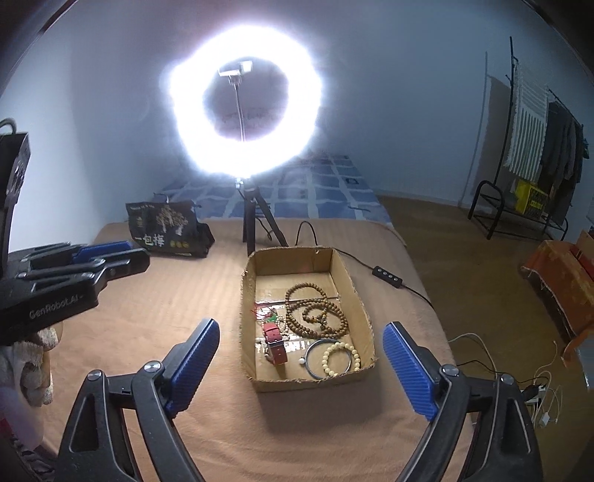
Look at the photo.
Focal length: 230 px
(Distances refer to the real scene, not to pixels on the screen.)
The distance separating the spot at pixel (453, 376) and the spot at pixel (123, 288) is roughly 59.3 cm.
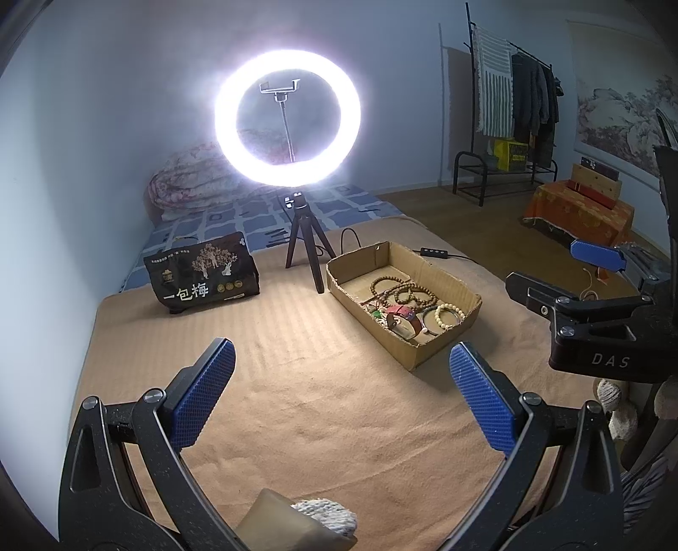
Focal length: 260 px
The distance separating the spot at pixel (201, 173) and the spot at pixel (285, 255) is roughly 73.2 cm.
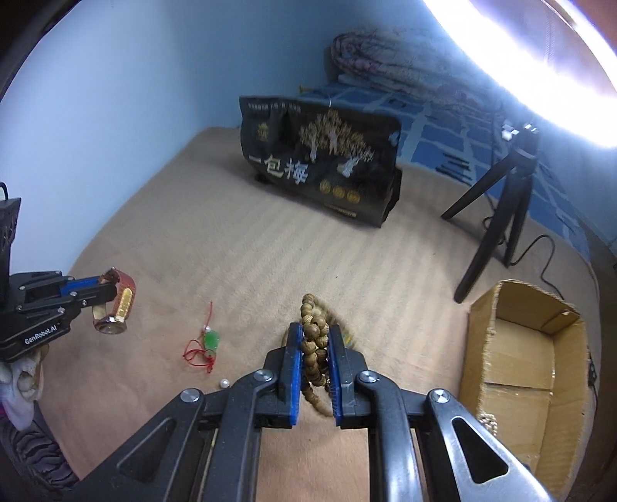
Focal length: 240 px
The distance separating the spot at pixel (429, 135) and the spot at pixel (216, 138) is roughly 53.0 cm.
